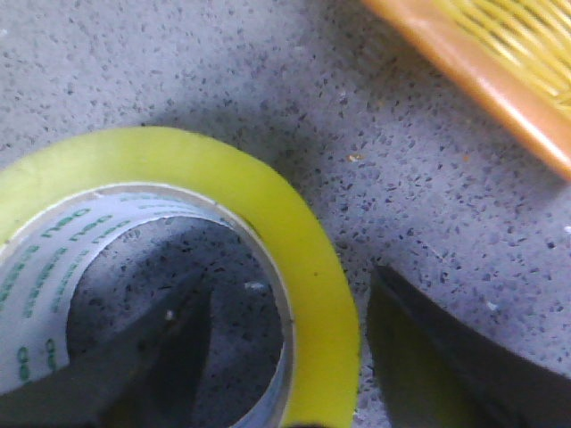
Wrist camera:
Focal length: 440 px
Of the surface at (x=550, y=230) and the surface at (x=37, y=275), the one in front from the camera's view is the surface at (x=37, y=275).
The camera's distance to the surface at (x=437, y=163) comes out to 15.9 centimetres.
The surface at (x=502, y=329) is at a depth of 15.1 centimetres.
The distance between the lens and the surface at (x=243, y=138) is 16.1 centimetres.
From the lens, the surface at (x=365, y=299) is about 15.1 centimetres away.
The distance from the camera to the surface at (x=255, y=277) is 15.2 centimetres.
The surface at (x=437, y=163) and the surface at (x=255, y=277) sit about 7.7 centimetres from each other.
